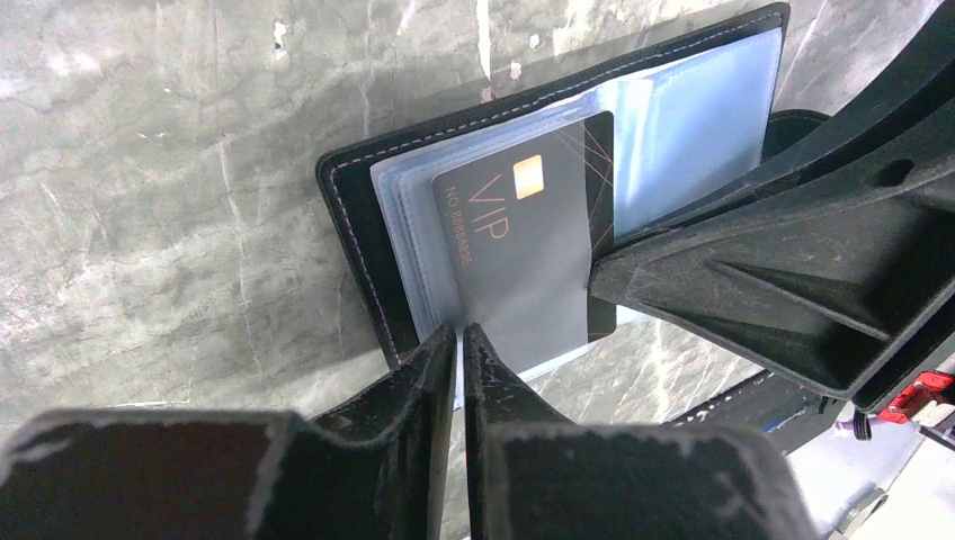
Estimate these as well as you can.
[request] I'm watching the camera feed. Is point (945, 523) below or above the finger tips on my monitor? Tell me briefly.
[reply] Point (945, 523) appears below the finger tips in the picture.
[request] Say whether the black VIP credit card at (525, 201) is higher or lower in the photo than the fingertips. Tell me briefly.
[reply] The black VIP credit card at (525, 201) is higher in the photo.
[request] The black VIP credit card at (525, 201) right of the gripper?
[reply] Yep.
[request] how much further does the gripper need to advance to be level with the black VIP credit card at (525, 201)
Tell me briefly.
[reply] About 2.1 cm, forward only.
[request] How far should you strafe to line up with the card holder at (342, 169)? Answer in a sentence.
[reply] That's 2.5 cm left.
